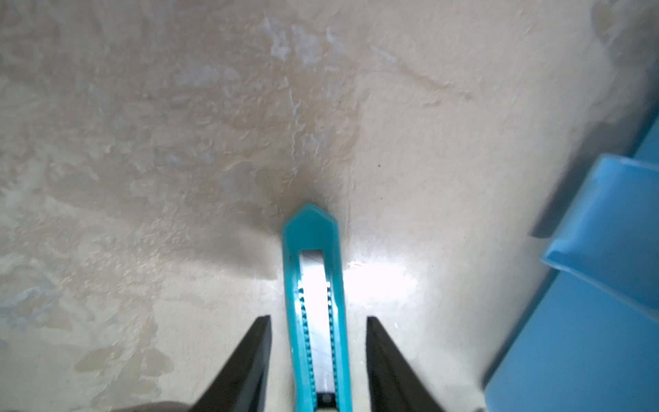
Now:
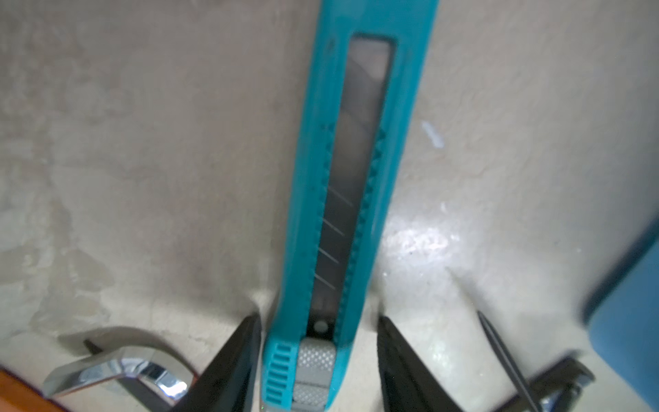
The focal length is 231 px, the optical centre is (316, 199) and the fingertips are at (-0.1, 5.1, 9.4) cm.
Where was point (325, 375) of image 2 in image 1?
out of view
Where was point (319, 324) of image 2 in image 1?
[325, 397]
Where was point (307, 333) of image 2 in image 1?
[318, 405]
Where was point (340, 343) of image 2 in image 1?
[341, 410]
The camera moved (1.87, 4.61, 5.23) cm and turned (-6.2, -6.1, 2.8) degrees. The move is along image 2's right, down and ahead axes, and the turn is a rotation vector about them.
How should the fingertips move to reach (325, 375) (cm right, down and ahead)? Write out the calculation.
Match in image 1: out of view, so can't triangulate
Depth by eye ~ 8.7 cm
Right of the camera ~ 0.3 cm
Down from the camera ~ 6.2 cm
Offset = (right, down, depth) - fingertips = (0.3, 6.2, 8.7) - (-0.1, 5.1, 9.4) = (0.4, 1.1, -0.7) cm
Between the fingers? yes
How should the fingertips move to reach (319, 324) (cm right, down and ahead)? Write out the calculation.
Match in image 1: (325, 397)
Lens distortion: small, but non-square pixels can throw off triangulation
Depth by eye ~ 8.9 cm
Right of the camera ~ 0.1 cm
Down from the camera ~ 4.6 cm
Offset = (right, down, depth) - fingertips = (0.1, 4.6, 8.9) - (-0.1, 5.1, 9.4) = (0.2, -0.5, -0.5) cm
Between the fingers? yes
